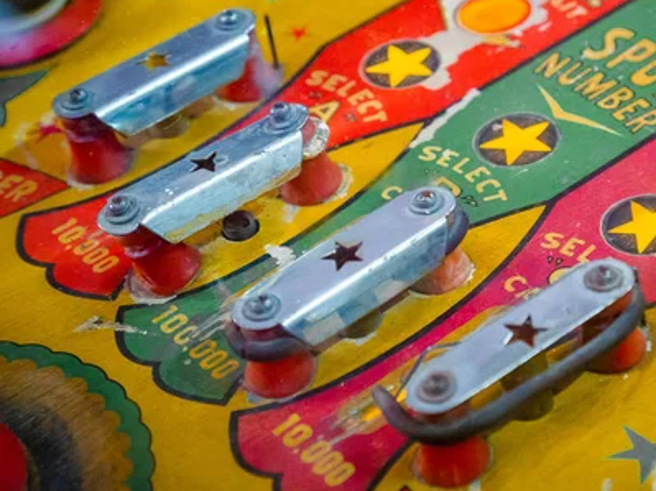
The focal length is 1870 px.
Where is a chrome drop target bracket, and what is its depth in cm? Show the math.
Position in the image: (512, 353)
Edges: (397, 429), (637, 281)
Size in pixels = √((637 - 397)² + (429 - 281)²) = 282 px
True size ≈ 6.7 cm
Distance from the camera = focal length × true size / size in pixels = 1870 × 6.7 / 282 = 44.4 cm
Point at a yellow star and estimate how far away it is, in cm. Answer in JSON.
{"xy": [650, 225], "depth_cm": 48.9}
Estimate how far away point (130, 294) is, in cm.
49.1
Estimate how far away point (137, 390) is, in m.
0.469
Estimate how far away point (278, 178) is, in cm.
49.3
